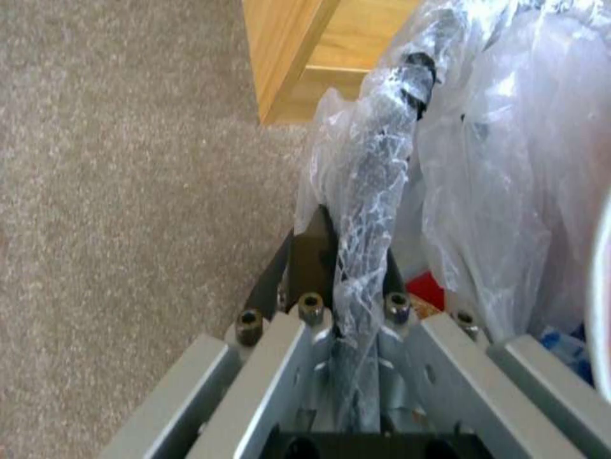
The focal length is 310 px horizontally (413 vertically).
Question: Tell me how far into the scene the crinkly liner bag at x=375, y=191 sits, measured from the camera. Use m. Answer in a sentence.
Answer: Its depth is about 0.098 m.

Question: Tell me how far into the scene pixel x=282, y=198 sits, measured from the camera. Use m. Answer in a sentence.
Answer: Its depth is about 0.343 m.

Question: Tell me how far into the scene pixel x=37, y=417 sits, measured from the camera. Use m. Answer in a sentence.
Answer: Its depth is about 0.226 m.

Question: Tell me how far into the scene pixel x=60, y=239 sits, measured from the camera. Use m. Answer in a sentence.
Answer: Its depth is about 0.250 m.

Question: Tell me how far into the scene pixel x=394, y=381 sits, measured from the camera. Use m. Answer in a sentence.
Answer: Its depth is about 0.097 m.

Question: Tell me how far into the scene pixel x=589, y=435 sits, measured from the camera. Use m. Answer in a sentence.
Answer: Its depth is about 0.062 m.

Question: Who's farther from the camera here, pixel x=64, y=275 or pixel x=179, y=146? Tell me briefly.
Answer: Looks like pixel x=179, y=146.

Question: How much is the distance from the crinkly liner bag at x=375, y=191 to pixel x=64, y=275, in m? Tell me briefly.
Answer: Roughly 0.264 m.

